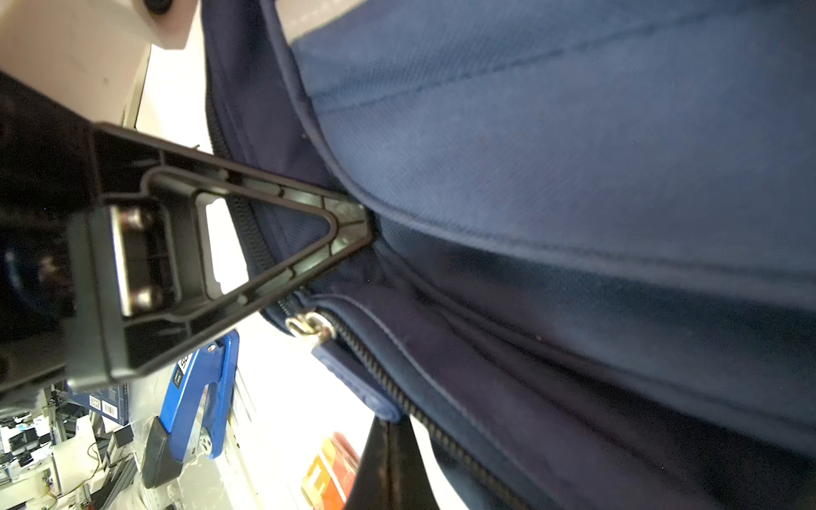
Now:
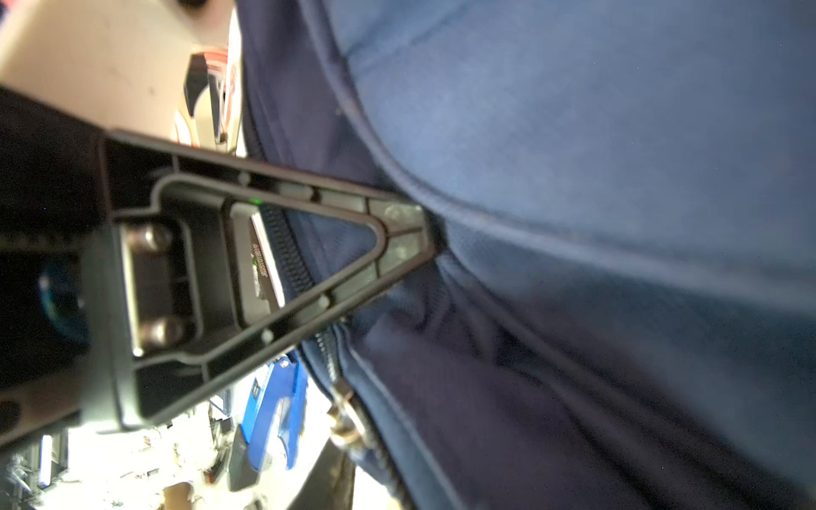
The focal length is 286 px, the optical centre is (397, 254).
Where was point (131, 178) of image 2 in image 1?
moved
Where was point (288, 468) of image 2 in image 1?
[212, 456]
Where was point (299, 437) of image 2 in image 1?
[226, 423]
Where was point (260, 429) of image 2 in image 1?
[183, 416]
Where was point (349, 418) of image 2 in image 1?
moved
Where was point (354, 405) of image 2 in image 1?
moved
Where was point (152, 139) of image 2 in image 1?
moved
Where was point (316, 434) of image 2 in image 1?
[247, 415]
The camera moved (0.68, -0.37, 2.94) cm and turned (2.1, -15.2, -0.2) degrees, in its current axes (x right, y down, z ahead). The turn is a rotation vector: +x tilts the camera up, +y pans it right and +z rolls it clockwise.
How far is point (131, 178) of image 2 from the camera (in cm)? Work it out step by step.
Same point in image 1: it moved, so can't triangulate
Depth: about 7.3 cm
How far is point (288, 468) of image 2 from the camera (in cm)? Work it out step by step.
Same point in image 1: (212, 456)
Lens distortion: small, but non-square pixels can throw off triangulation
Depth: about 30.9 cm
